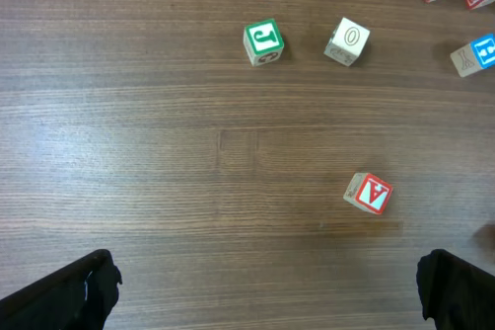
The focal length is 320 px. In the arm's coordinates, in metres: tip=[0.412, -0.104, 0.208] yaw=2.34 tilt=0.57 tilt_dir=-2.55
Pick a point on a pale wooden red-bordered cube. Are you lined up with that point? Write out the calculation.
Pale wooden red-bordered cube: at (369, 191)
Where the gripper would land: (245, 211)
Error right in the image ≈ 0.113 m
Error up in the image ≈ 0.022 m
Image right, in the arm's axes = (cos(yaw), sin(yaw)) = (cos(2.34), sin(2.34)) = (-0.696, 0.718)
Image up, in the arm's axes = (-sin(yaw), cos(yaw)) = (-0.718, -0.696)
Move = error right × image right + error up × image up = 0.113 × (-0.696, 0.718) + 0.022 × (-0.718, -0.696) = (-0.094, 0.066) m
New position = tip + move = (0.412, -0.104) + (-0.094, 0.066) = (0.318, -0.038) m
Length of the move = √((-0.094)² + 0.066²) = 0.115 m
Lined up (within 0.02 m)? 0.115 ≥ 0.02, so no
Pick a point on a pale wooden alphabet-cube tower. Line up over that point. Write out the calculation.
Pale wooden alphabet-cube tower: at (347, 42)
Where the gripper would land: (245, 211)
Error right in the image ≈ 0.093 m
Error up in the image ≈ 0.162 m
Image right, in the arm's axes = (cos(yaw), sin(yaw)) = (cos(2.34), sin(2.34)) = (-0.696, 0.718)
Image up, in the arm's axes = (-sin(yaw), cos(yaw)) = (-0.718, -0.696)
Move = error right × image right + error up × image up = 0.093 × (-0.696, 0.718) + 0.162 × (-0.718, -0.696) = (-0.181, -0.046) m
New position = tip + move = (0.412, -0.104) + (-0.181, -0.046) = (0.231, -0.150) m
Length of the move = √((-0.181)² + (-0.046)²) = 0.187 m
Lined up to begin with (within 0.02 m)? 0.187 ≥ 0.02, so no
